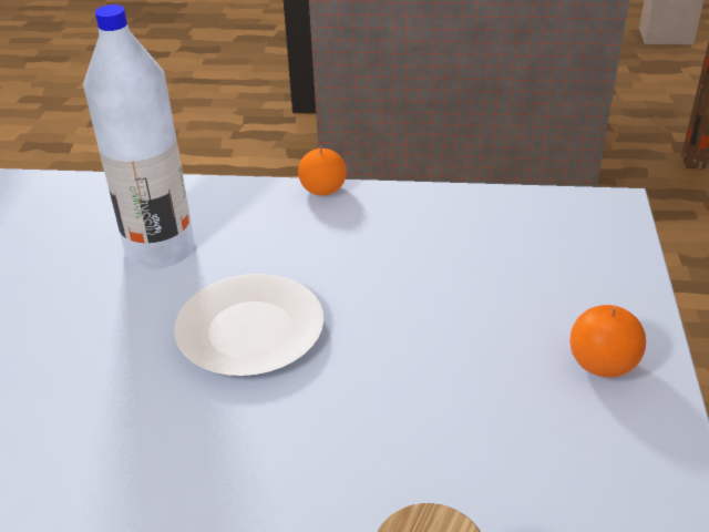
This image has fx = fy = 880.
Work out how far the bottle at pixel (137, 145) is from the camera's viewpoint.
0.971 m
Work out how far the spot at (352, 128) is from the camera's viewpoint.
2.362 m
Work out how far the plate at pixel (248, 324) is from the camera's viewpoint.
0.991 m
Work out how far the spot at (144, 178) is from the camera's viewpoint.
0.998 m
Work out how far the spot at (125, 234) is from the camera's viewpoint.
1.057 m
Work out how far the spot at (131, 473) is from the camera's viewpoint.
0.839 m
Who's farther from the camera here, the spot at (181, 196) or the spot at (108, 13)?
the spot at (181, 196)
